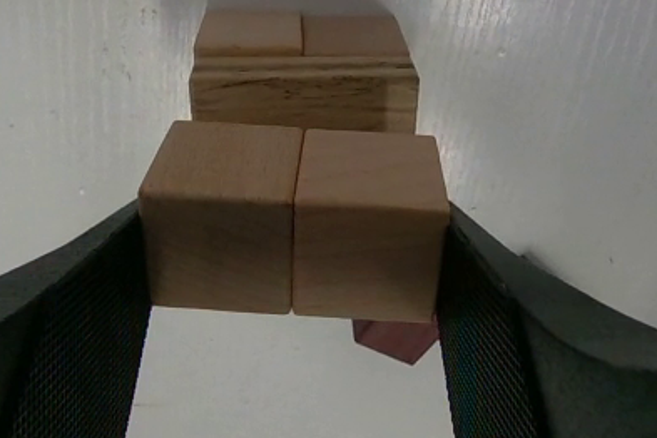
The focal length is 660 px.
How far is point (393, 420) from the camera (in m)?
0.30
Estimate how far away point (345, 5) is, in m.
0.20
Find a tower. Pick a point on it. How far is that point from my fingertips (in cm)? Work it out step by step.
Where the fingertips would meet: at (294, 209), depth ≈ 14.9 cm
Tower: at (303, 76), depth ≈ 16.7 cm
Forward = object depth - fingertip depth = 16.7 - 14.9 = 1.8 cm
Right of the fingertips ≈ 0.2 cm
Down from the fingertips ≈ -3.2 cm
Total distance = √(forward² + right² + down²) = √(1.8² + 0.2² + (-3.2)²) = 3.7 cm
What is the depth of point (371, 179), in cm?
13.1
